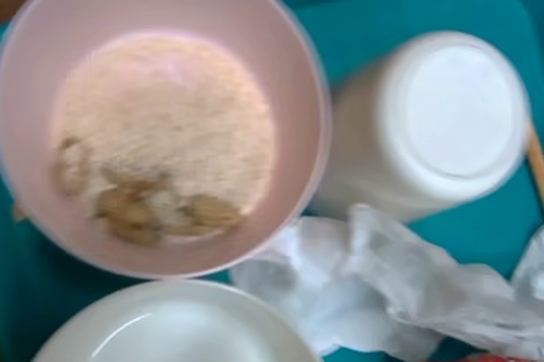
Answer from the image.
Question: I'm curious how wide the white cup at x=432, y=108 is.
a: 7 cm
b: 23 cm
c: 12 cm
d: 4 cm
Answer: a

